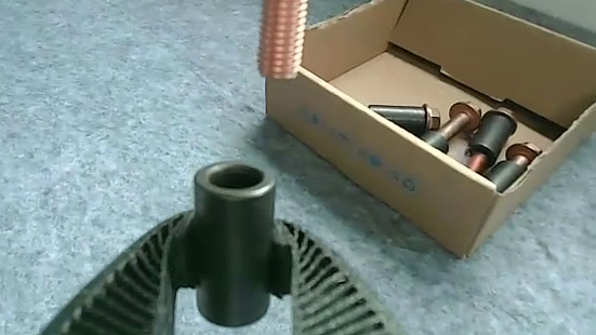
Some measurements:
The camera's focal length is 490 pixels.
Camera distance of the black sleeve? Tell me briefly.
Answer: Along the camera's viewing axis, the black sleeve is 107 mm out.
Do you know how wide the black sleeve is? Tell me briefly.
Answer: The physical width of the black sleeve comes out to 19 mm.
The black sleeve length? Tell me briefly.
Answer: The longest visible dimension of the black sleeve is 38 mm.
